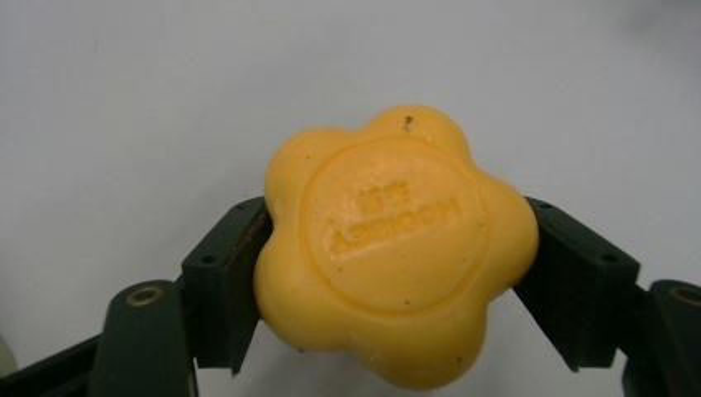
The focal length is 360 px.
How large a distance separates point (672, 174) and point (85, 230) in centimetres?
23.5

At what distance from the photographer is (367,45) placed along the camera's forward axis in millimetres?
173

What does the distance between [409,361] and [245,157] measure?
11.0 centimetres

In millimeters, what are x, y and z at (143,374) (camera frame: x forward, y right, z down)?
(48, -28, 24)

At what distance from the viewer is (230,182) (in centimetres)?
14.4

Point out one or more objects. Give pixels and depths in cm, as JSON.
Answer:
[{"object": "yellow flower-shaped soap bar", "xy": [395, 243], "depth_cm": 6.6}]

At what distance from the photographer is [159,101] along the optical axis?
159mm

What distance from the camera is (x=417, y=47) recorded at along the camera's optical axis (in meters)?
0.172

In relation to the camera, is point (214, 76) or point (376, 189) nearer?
point (376, 189)

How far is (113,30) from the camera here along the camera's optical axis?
6.93 inches

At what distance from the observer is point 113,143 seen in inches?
5.93

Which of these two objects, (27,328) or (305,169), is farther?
(27,328)

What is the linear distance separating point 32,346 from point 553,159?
0.672 feet

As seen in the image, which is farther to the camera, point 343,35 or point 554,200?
point 343,35

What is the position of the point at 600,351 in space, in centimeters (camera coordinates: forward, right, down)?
(6.9, 4.9, 3.0)

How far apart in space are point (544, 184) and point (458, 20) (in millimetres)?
94

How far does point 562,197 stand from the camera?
0.142 metres

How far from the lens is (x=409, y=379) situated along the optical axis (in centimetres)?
6.5
